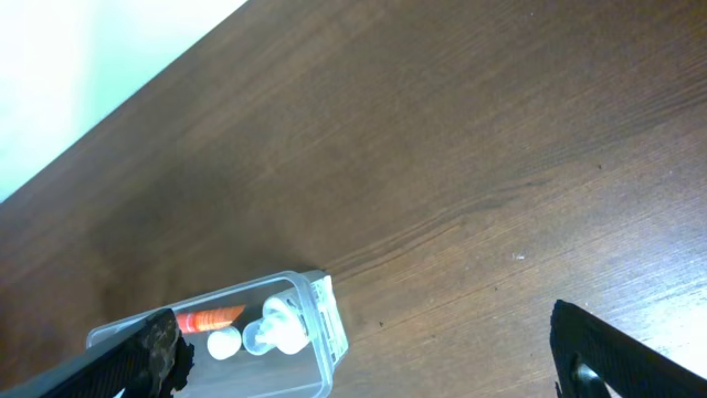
Estimate how far the orange tube at <212, 320> sits to the left or right of the gripper tips.

182 millimeters left

Question for the scene: gripper goes 460 millimeters ahead in its facing direction — is the container at <276, 374> still beyond it?

no

Please tell me how far I should go up or down in the gripper's own frame to center on the container at <276, 374>.

343 millimeters down

How far apart sideways are the gripper tips and the container at <276, 374>, and in what direction?

100 millimeters left

what's the forward distance to the orange tube at <212, 320> from the fingertips along the tool axis

286 millimeters

